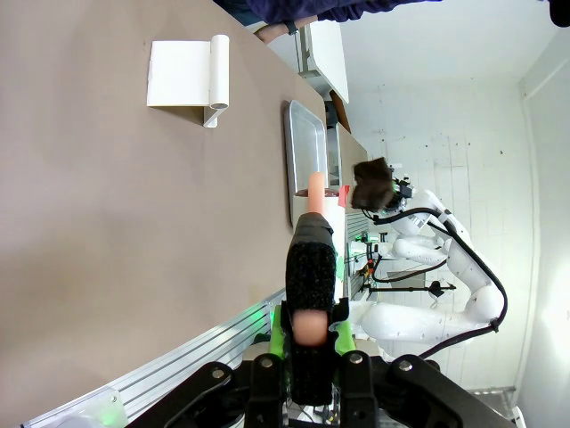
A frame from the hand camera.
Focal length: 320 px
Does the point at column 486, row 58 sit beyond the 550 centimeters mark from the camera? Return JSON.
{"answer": false}

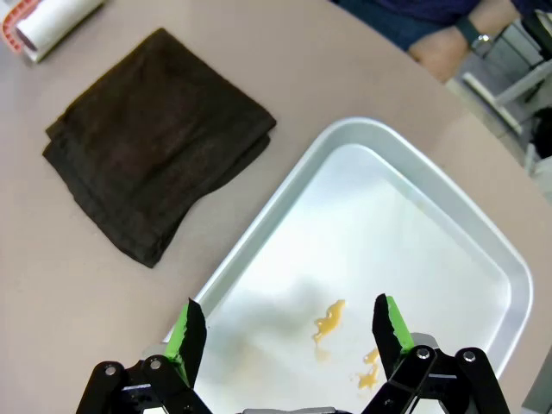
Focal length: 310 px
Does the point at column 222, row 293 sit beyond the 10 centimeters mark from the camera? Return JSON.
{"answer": true}

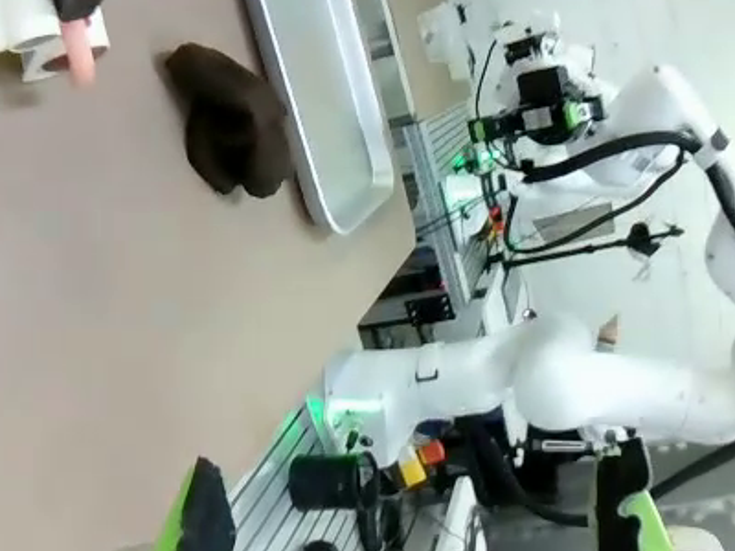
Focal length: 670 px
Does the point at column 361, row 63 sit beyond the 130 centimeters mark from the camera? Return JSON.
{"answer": false}

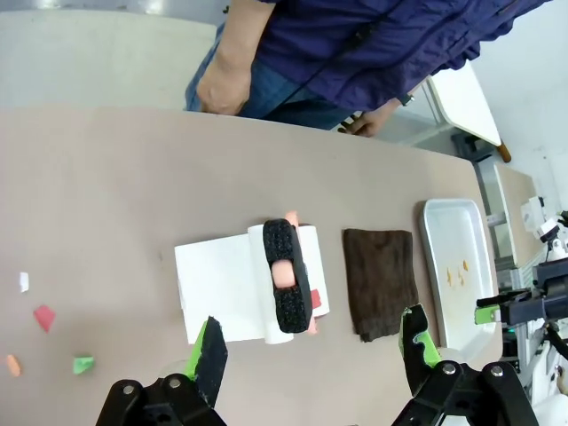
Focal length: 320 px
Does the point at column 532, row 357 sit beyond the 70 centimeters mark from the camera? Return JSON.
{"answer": true}

